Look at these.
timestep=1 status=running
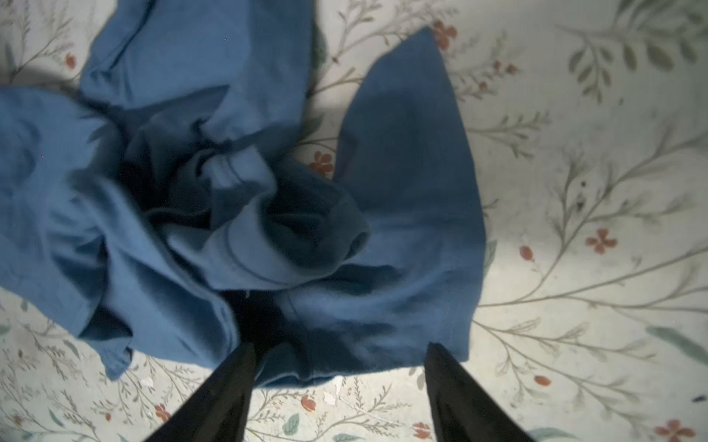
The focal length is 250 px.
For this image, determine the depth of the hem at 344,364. 14.8 cm
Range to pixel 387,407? 17.0 cm
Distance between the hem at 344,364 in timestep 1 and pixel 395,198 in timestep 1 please 9.6 cm
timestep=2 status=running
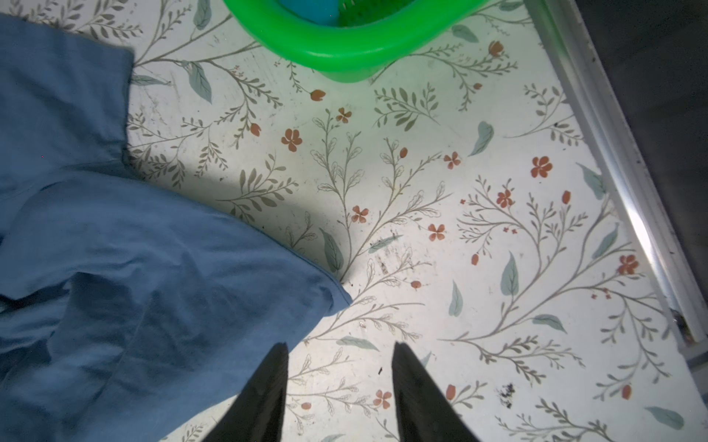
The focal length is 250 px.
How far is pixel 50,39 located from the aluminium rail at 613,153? 46.5 cm
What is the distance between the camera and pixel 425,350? 19.8 cm
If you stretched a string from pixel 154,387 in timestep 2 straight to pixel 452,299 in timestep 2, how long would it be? 22.3 cm
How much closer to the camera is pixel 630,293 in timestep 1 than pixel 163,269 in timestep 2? 8.2 cm
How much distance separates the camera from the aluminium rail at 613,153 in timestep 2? 19.3 cm
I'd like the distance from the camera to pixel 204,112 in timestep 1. 13.5 cm
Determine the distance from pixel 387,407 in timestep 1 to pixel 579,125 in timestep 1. 19.0 cm
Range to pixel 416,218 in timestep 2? 19.8 cm
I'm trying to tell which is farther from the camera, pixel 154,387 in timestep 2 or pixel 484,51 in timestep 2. Pixel 484,51 in timestep 2
